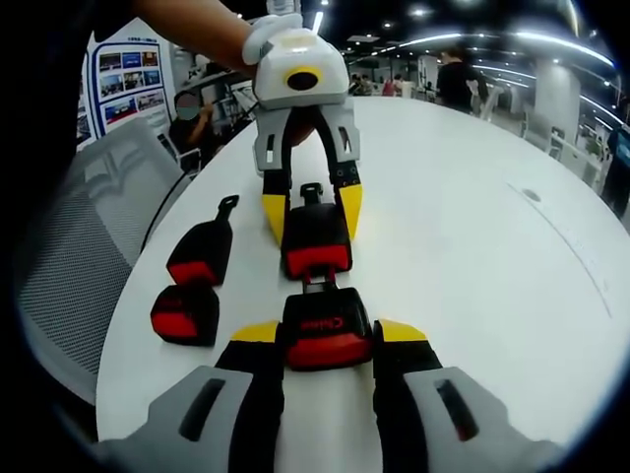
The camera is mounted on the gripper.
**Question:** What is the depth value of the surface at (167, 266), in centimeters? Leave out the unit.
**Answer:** 13.6

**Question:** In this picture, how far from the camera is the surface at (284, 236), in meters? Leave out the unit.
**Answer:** 0.160

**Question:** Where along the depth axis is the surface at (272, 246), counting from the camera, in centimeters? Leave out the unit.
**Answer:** 19.2

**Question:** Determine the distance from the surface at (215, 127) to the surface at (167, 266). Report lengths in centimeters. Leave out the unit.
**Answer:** 238.1

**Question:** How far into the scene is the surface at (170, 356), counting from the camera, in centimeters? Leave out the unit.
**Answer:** 10.8

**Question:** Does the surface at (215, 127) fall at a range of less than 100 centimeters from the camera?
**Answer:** no

